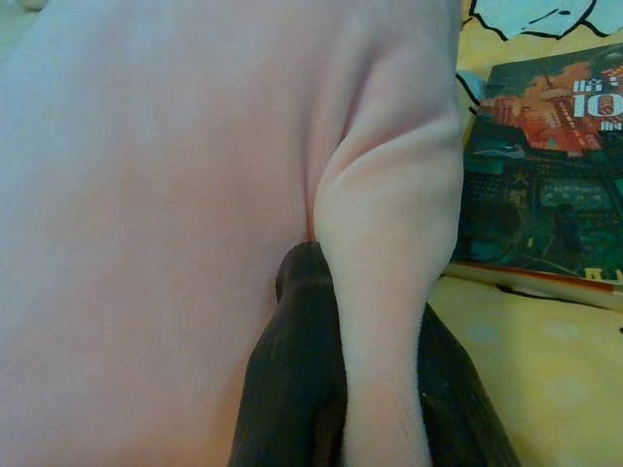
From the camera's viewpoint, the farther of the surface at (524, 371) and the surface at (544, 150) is the surface at (544, 150).
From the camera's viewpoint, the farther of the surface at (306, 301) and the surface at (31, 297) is the surface at (31, 297).
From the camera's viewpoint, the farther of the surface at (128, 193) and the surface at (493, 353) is the surface at (493, 353).
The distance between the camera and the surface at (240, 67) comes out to 0.112 m.
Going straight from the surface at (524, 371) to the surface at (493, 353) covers 0.012 m.
